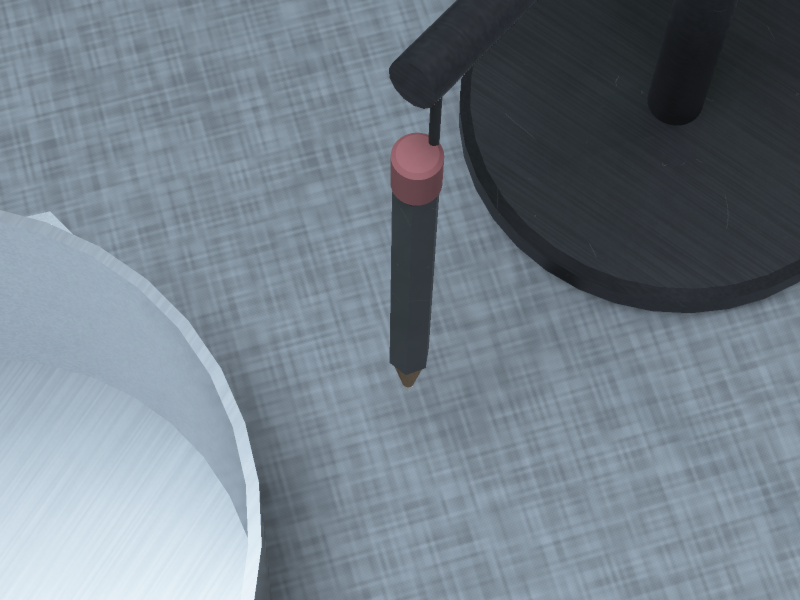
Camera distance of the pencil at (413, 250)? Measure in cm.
38.8
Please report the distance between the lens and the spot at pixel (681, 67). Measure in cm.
51.3
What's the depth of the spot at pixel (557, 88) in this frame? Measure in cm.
54.7
